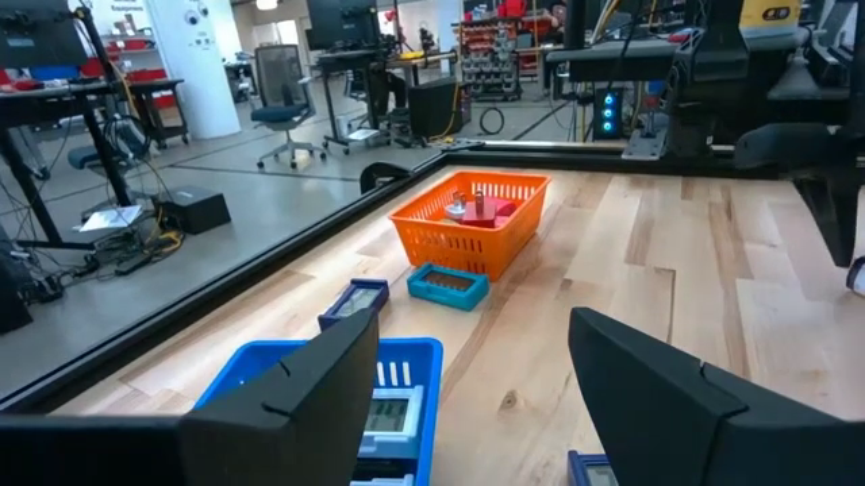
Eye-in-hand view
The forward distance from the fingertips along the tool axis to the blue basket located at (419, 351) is 10 cm.
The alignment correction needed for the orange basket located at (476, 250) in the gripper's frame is 2 cm to the right and 8 cm down.
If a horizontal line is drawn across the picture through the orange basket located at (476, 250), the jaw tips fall below it.
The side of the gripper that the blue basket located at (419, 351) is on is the left.
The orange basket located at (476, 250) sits 27 cm from the gripper's fingertips.
